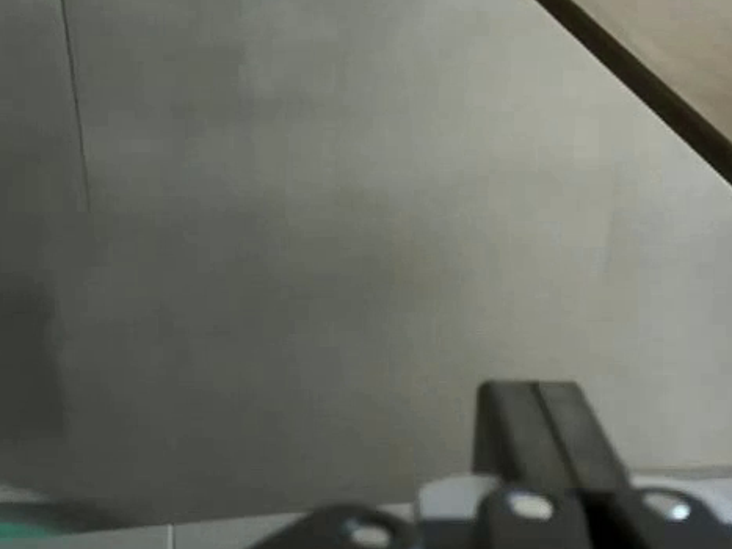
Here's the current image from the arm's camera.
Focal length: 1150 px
1. does the surface at (561, 35) sit further than 900 mm away from the lens
no
2. How much distance lies between the surface at (563, 441) and the surface at (143, 455), point to point, in mm? Leave out the unit.
175
3. Figure out whether the surface at (228, 284) or the surface at (143, 455) is nearer the camera.
surface at (143, 455)
4. Could you estimate how far the surface at (563, 441) is from the camera, in mm? Leave out the unit.
147
